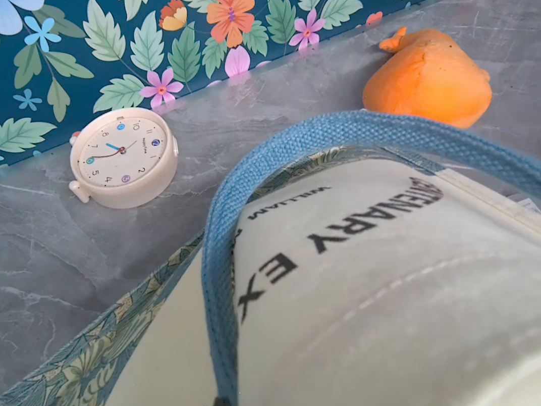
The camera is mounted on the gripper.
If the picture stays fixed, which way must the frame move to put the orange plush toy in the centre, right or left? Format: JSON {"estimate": "right"}
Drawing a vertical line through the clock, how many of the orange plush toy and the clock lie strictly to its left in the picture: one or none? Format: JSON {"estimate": "none"}
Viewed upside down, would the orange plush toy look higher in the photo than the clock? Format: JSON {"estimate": "no"}
